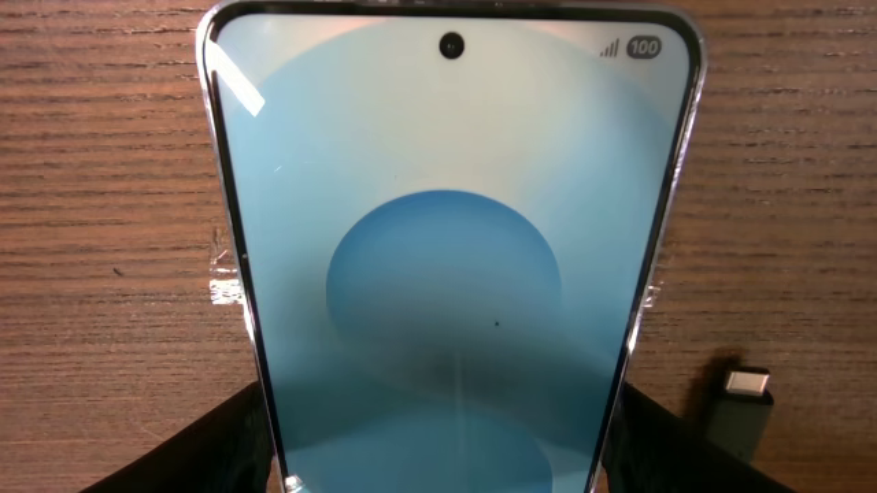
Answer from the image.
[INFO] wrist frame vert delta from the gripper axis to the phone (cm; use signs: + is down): -3.8
